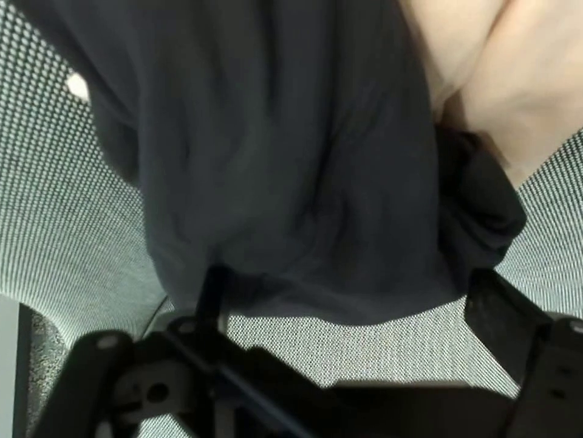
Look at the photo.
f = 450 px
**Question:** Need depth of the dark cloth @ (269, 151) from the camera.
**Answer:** about 10.8 centimeters

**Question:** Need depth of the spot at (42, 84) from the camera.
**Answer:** about 13.4 centimeters

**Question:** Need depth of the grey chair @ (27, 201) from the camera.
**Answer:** about 17.4 centimeters

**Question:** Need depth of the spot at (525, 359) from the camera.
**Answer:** about 13.1 centimeters

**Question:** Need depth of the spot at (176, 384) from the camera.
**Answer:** about 11.1 centimeters

